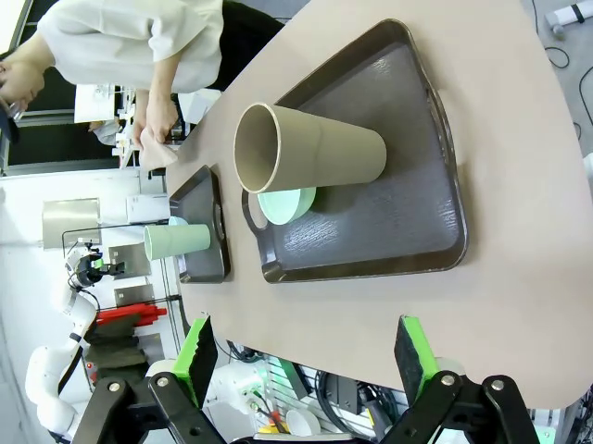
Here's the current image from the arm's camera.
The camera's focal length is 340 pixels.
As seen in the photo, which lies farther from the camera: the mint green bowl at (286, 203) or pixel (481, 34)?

mint green bowl at (286, 203)

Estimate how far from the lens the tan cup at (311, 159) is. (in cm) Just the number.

30.0

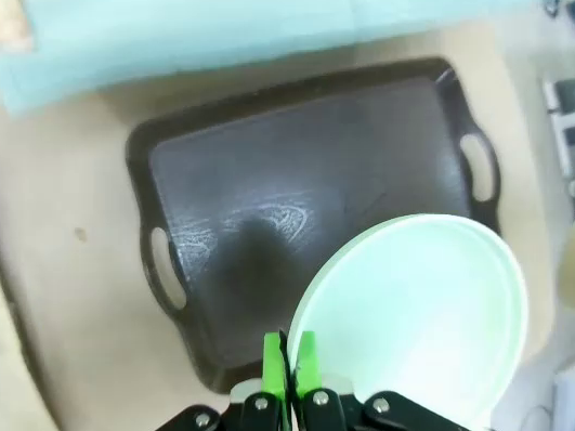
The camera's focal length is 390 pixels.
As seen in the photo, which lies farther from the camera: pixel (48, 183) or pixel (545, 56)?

pixel (545, 56)

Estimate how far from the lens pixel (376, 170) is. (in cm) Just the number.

46.5

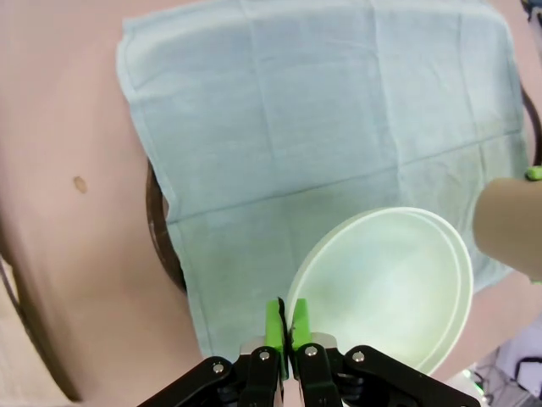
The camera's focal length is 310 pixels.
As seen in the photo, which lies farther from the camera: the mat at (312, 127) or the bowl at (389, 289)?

mat

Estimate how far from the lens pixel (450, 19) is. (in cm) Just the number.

24.7

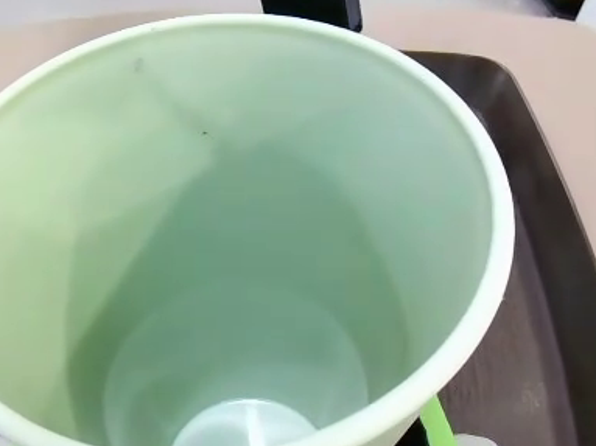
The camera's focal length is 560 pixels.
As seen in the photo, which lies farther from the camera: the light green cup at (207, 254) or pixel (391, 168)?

light green cup at (207, 254)

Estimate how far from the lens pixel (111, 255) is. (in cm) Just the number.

12.9

